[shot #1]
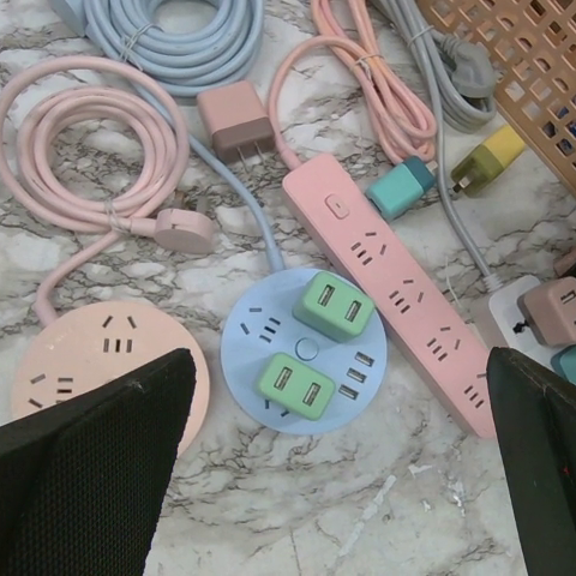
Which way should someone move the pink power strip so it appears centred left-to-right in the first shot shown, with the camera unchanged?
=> left
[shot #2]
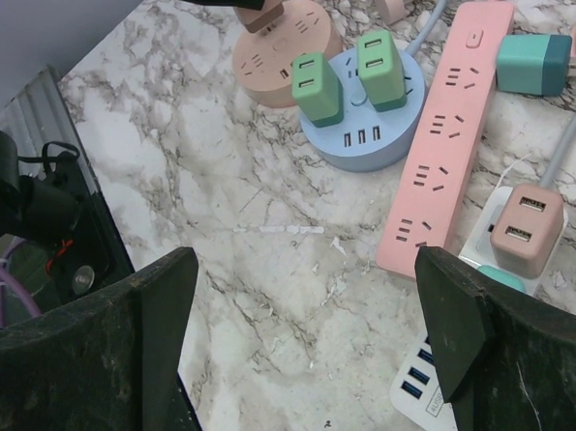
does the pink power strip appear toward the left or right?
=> right
